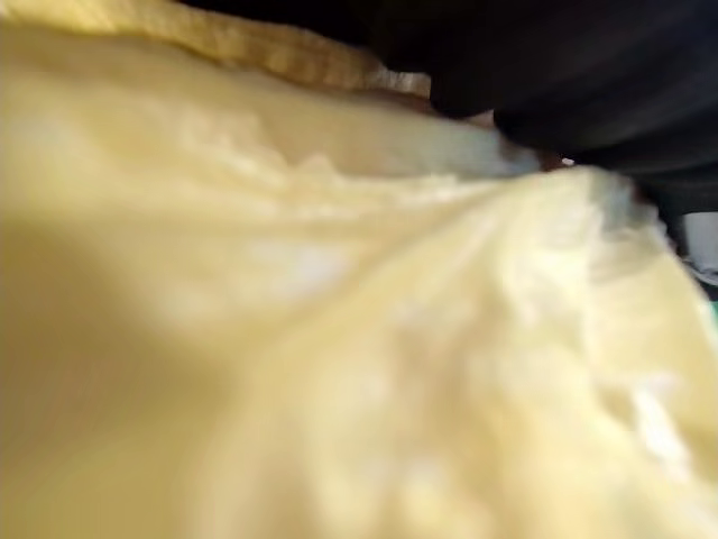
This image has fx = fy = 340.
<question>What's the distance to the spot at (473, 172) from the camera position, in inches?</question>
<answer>5.7</answer>
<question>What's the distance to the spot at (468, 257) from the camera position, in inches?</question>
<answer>5.7</answer>
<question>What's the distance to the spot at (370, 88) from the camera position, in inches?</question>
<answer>5.2</answer>
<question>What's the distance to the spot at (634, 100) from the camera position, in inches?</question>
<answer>4.0</answer>
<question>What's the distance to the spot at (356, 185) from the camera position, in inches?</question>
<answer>4.9</answer>
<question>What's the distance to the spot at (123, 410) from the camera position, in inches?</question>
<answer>3.7</answer>
